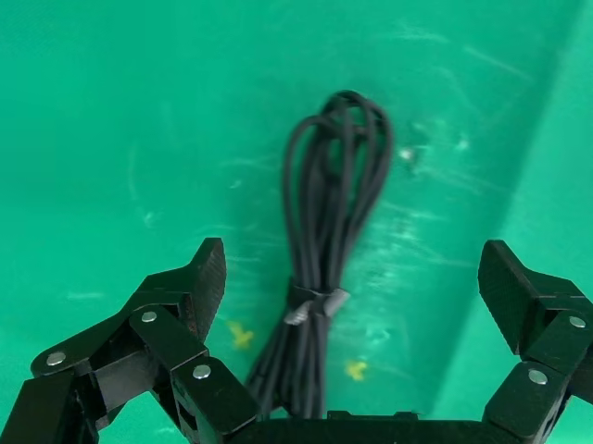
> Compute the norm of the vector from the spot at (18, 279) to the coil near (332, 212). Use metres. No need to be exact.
That's roughly 0.17 m.
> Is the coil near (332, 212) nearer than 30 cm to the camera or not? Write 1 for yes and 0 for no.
1
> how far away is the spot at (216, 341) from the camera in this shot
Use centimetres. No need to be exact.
The spot at (216, 341) sits about 22 cm away.
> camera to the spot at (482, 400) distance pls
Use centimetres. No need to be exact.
It's 21 cm away.
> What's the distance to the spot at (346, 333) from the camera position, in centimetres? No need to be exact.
I'd estimate 21 cm.
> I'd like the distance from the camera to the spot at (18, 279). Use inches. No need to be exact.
The spot at (18, 279) sits about 9 in away.
